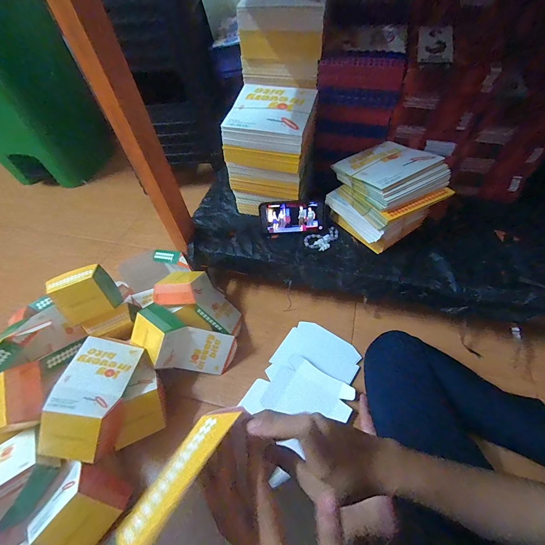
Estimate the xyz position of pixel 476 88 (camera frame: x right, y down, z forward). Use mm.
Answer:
(416, -374, 560)

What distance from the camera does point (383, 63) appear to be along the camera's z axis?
1.892ft

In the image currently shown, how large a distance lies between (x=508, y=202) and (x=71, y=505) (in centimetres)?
116.8

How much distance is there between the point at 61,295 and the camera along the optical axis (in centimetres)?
61.1

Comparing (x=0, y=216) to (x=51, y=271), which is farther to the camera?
(x=0, y=216)

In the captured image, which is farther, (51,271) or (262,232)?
(51,271)

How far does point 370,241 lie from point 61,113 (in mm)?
1139

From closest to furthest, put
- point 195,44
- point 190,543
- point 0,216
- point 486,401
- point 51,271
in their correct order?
point 190,543
point 486,401
point 195,44
point 51,271
point 0,216

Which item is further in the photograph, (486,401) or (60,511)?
(486,401)

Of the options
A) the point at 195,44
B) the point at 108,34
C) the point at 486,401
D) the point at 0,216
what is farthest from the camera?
the point at 0,216

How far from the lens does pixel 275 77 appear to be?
0.649 m

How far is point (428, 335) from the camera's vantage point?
67.1 centimetres

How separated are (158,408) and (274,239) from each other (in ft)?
1.447

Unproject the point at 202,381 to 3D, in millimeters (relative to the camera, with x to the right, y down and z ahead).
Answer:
(-161, 254, 667)

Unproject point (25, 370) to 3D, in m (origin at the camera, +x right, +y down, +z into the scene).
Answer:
(-0.441, 0.176, 0.529)

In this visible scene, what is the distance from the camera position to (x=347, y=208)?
2.148ft

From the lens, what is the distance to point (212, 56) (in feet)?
2.775

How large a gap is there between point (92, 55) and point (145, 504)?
1.757 ft

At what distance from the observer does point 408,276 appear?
24.55 inches

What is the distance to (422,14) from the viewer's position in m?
0.602

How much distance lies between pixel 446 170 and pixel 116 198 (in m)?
1.088

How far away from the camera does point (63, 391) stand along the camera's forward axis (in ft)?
1.633

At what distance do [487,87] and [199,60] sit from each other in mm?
743
